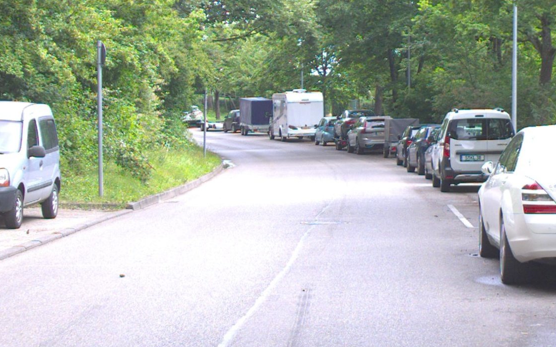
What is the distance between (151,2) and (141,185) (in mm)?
6277

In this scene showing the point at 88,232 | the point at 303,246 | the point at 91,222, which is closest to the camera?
the point at 303,246

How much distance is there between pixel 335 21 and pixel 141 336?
6480 cm

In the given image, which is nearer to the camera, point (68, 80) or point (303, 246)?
point (303, 246)

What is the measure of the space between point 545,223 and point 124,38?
19539 mm

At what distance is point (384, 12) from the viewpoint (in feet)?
236

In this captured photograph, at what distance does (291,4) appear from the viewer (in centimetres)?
6521

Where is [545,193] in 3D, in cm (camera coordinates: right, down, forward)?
(238, 18, 1515)

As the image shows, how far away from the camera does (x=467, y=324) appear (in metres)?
13.0

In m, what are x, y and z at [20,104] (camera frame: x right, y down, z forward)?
(-3.86, -1.03, 25.60)

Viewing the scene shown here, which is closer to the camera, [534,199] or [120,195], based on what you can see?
[534,199]

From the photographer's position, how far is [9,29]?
1210 inches

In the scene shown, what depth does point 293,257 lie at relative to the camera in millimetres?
19292

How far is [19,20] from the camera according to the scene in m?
36.6

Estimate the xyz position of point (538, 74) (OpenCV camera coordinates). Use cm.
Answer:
(874, -330, 5722)

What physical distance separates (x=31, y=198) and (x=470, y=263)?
26.5 ft

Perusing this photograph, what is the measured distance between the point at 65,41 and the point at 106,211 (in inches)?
180

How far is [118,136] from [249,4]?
1301 inches

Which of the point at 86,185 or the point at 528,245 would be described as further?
the point at 86,185

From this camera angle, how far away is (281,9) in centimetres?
6502

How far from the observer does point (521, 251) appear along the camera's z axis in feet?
52.0

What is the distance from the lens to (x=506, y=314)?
13.8 meters

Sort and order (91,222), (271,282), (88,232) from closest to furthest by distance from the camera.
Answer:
(271,282)
(88,232)
(91,222)
